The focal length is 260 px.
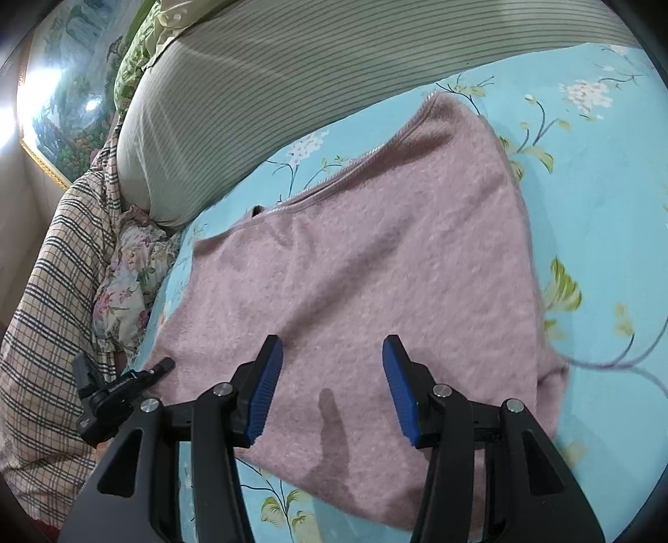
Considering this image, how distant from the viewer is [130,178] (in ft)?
1.65

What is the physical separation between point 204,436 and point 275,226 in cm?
26.7

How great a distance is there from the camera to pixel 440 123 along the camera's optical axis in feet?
0.56

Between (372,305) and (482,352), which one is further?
(372,305)

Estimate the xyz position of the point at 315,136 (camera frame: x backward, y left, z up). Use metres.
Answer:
(-0.364, 0.024, 0.218)

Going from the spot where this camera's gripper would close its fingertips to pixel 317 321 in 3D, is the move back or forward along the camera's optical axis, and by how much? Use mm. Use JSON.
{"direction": "forward", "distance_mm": 65}

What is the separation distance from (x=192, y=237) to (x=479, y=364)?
24.37 inches

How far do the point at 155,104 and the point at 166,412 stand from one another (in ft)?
1.79

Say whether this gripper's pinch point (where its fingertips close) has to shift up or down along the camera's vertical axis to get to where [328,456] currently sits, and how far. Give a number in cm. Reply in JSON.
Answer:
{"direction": "down", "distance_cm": 7.5}

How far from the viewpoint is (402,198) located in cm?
19.5

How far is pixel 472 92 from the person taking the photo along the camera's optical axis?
208mm

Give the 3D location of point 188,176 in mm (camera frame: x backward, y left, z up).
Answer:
(-485, 320, 222)

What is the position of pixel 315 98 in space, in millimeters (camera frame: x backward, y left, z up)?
(-333, 23, 276)

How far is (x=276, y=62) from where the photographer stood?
28.7cm

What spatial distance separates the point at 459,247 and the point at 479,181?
0.164 feet

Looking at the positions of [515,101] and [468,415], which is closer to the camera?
[468,415]

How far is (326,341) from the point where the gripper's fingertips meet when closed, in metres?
0.05

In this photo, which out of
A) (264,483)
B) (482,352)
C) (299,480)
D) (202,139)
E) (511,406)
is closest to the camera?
(511,406)

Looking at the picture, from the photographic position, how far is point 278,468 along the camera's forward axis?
0.14m

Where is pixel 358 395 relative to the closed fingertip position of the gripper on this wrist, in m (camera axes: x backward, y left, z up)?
(-0.012, -0.016, -0.036)

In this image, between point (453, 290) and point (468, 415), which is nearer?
point (468, 415)

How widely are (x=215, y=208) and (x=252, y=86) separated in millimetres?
287

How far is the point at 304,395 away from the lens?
6.52 inches

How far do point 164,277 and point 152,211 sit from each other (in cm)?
20.7

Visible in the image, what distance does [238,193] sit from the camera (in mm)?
464

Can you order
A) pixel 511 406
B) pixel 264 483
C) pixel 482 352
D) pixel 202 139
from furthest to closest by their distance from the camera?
pixel 202 139 > pixel 264 483 > pixel 482 352 > pixel 511 406

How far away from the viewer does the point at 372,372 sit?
14.3cm
